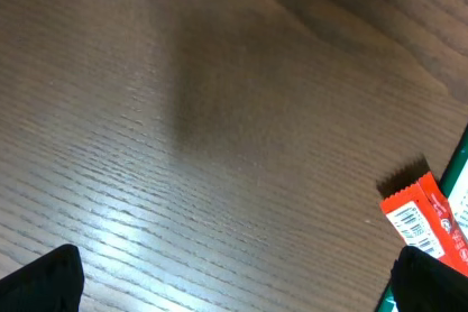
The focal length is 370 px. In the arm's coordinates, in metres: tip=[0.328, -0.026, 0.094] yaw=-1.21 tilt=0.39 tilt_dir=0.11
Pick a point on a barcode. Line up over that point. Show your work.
Barcode: pixel (407, 220)
Spot straight below the gripper: (213, 184)
Gap right in the image ≈ 0.102 m
Gap up in the image ≈ -0.016 m
Image right, in the arm's axes = (cos(yaw), sin(yaw)) = (cos(-1.21), sin(-1.21)) = (0.353, -0.936)
Image up, in the arm's axes = (-sin(yaw), cos(yaw)) = (0.936, 0.353)
Move = gap right × image right + gap up × image up = 0.102 × (0.353, -0.936) + (-0.016) × (0.936, 0.353) = (0.021, -0.101) m
New position = tip + move = (0.328, -0.026) + (0.021, -0.101) = (0.349, -0.127) m
Distance to move = √(0.021² + (-0.101)²) = 0.103 m
Lined up before the move (within 0.02 m)? 0.103 ≥ 0.02, so no
